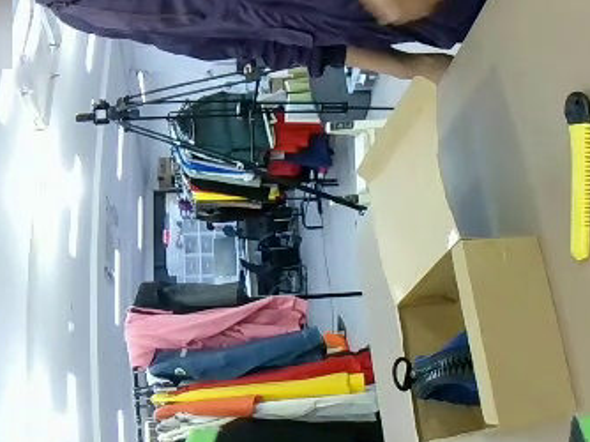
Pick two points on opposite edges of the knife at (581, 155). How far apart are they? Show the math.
Actual span ≈ 14.3 cm
Opposite edges: (578, 92), (586, 258)
Apparent span = √((586 - 578)² + (258 - 92)²) = 166 px
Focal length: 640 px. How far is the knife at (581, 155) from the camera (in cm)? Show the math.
Depth = focal length × actual span / apparent span = 640 × 14.3 / 166 = 55.1 cm
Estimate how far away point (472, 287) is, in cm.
59.1
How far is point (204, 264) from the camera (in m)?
6.385
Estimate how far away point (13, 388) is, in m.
3.635
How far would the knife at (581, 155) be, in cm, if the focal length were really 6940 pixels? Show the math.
Depth = focal length × actual span / apparent span = 6940 × 14.3 / 166 = 597.8 cm
